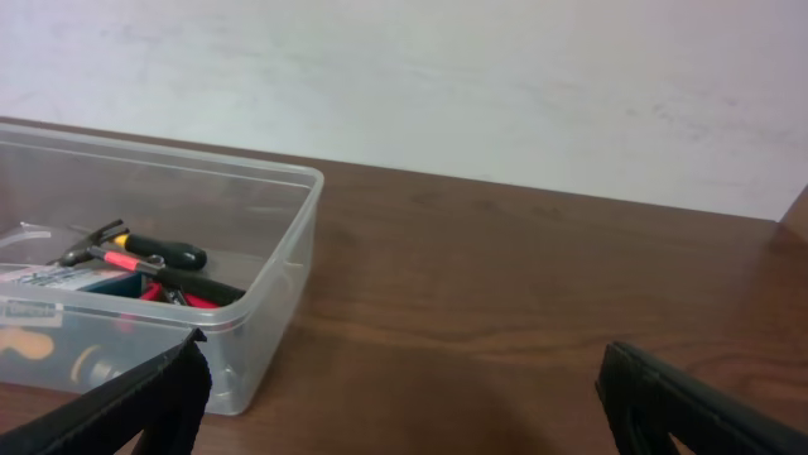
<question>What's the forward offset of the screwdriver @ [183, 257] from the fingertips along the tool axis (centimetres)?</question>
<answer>25.4</answer>
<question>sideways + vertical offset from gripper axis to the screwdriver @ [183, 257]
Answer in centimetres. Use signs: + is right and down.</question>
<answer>(-20.0, 11.0)</answer>
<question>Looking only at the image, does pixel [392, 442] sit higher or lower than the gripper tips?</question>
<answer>lower</answer>
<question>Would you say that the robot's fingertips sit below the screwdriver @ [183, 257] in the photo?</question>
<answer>yes</answer>
